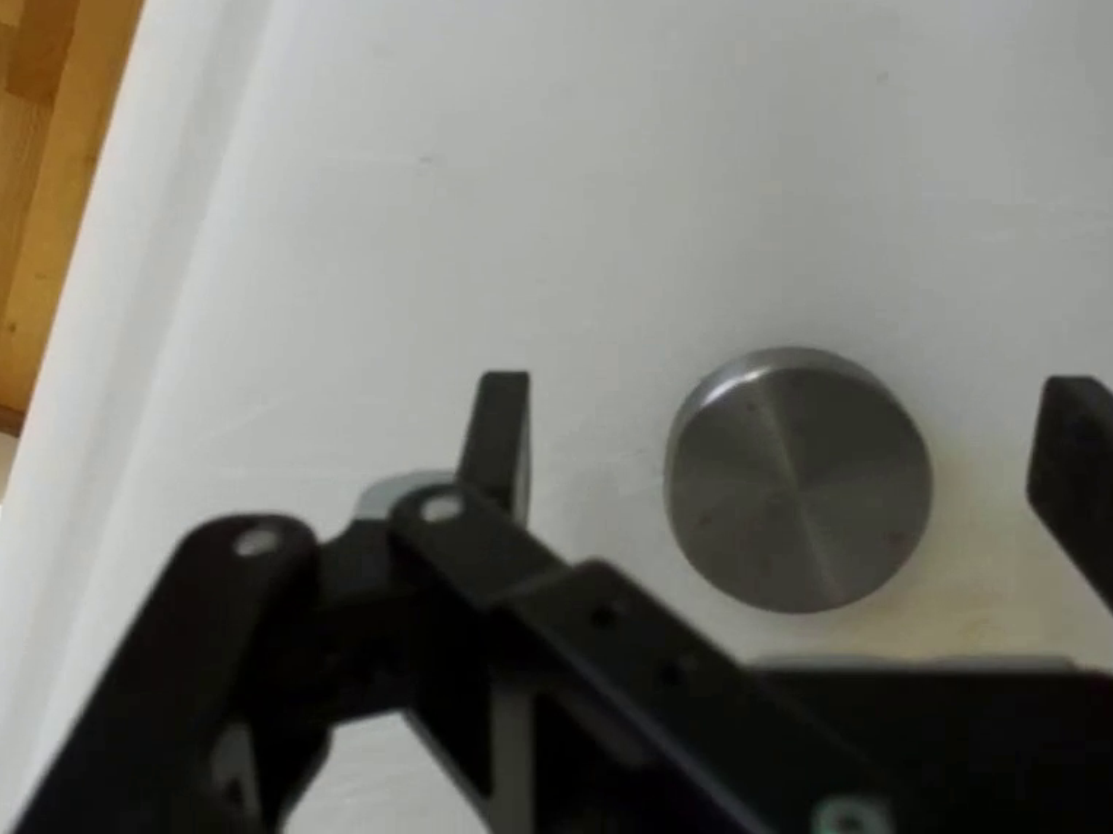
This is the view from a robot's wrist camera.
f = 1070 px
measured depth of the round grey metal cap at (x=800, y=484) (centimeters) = 18
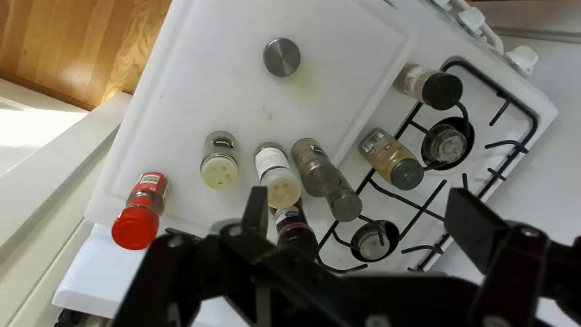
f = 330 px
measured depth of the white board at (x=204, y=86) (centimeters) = 41
